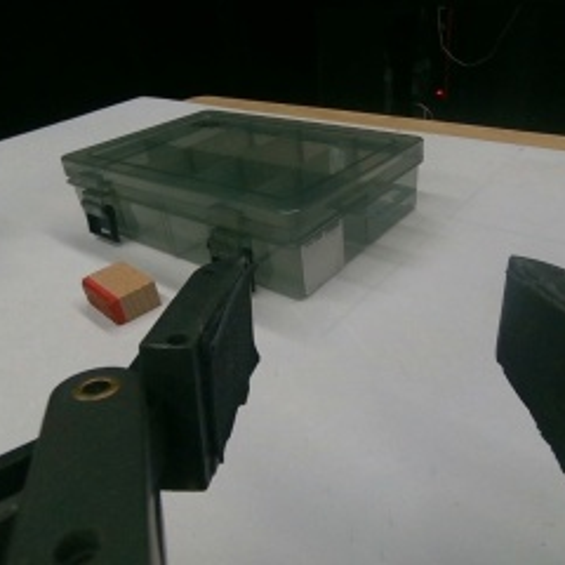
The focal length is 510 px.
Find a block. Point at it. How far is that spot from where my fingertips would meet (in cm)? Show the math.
Where the fingertips would meet: pixel (376, 312), depth: about 11.2 cm
Block: pixel (121, 290), depth: about 25.0 cm
Ahead = object depth - fingertip depth = 25.0 - 11.2 = 13.8 cm
Right of the fingertips: about -11.4 cm
Down from the fingertips: about -0.2 cm
Distance = sqrt(ahead^2 + right^2 + down^2) = sqrt(13.8^2 + (-11.4)^2 + (-0.2)^2) = 17.9 cm
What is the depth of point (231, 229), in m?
0.25
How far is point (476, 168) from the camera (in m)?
0.39
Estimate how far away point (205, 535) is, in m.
0.16
